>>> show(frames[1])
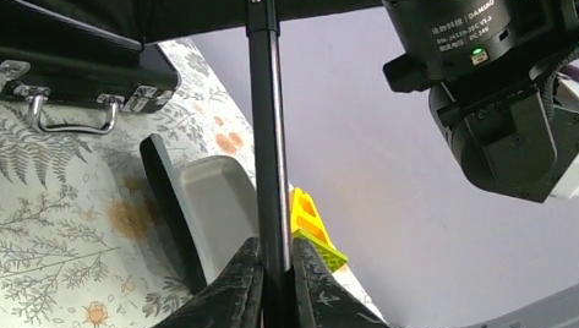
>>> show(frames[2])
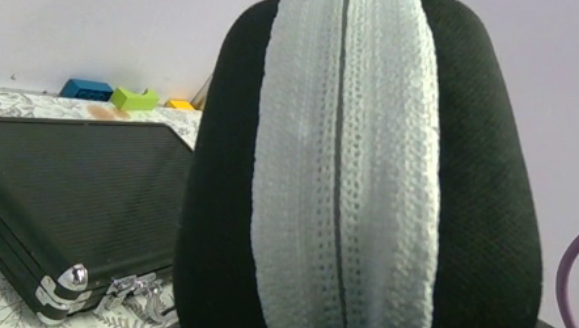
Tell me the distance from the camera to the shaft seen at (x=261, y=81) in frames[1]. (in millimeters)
roughly 120mm
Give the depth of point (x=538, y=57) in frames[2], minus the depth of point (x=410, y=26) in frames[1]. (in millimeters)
559mm
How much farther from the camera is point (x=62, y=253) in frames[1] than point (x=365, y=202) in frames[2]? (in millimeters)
353mm
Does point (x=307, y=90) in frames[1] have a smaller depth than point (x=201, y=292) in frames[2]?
nope
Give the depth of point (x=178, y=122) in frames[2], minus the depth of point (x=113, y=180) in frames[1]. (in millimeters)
437mm
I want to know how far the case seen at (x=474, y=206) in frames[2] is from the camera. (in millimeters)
roughly 72mm
